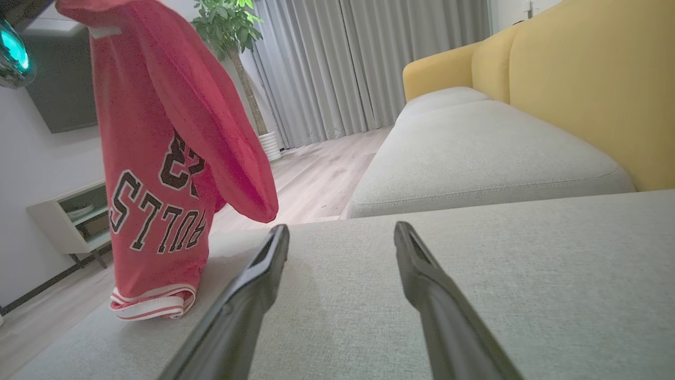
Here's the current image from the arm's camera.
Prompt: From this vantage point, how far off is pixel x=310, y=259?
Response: 0.349 metres

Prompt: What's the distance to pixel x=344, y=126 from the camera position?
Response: 3.689 metres

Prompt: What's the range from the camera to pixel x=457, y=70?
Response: 2.275 metres

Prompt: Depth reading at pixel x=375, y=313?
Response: 0.236 metres

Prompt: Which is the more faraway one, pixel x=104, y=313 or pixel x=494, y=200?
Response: pixel x=494, y=200

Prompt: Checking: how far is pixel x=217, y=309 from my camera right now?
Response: 0.070 metres

